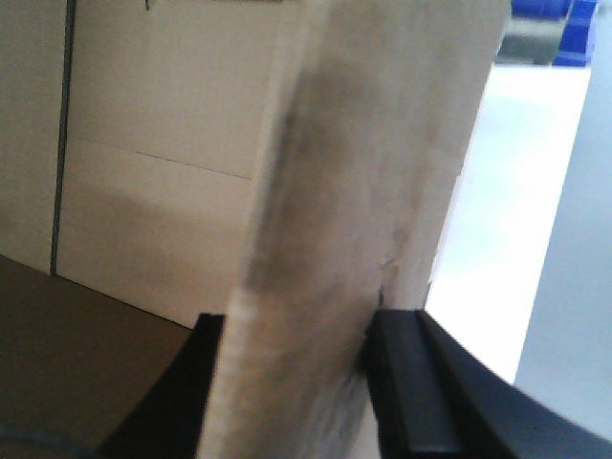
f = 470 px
How far does pixel (x=8, y=249) lie from the point of view of this shot? Report lengths in metres. Answer: I'd estimate 0.432 m.
Does pixel (x=32, y=96) appear deeper in the image than pixel (x=357, y=231)? Answer: Yes.
Estimate the distance between the camera and pixel (x=362, y=190). Report lengths in metres. Answer: It's 0.087 m away.
How far is pixel (x=357, y=231) located from pixel (x=8, y=249)? Report lengths in metres. Answer: Somewhere around 0.443 m.
Depth to pixel (x=519, y=409), please. Report lengths in metres. Answer: It's roughly 0.072 m from the lens.
what's the real distance pixel (x=544, y=202) to pixel (x=519, y=409)
Report lengths in metres. Answer: ~0.496 m
